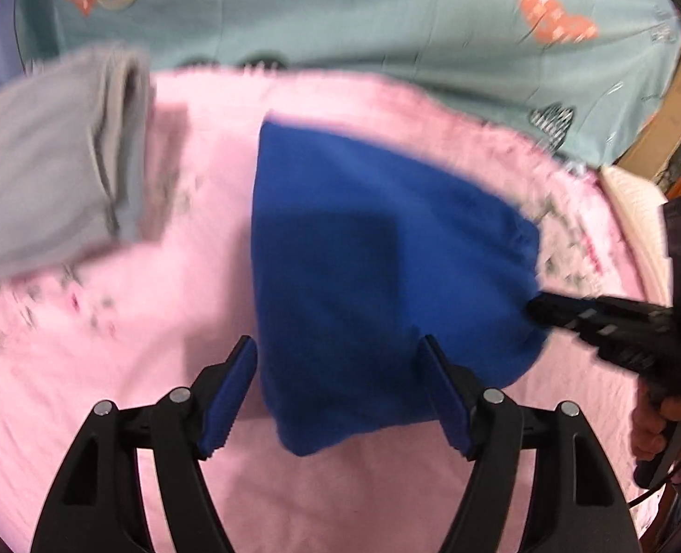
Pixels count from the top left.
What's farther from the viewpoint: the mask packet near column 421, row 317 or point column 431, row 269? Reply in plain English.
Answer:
I can't see the mask packet here.
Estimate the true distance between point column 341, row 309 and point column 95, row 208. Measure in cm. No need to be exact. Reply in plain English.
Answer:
About 15 centimetres.
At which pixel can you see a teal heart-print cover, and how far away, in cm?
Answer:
column 382, row 26, 23 centimetres
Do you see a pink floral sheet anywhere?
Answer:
yep
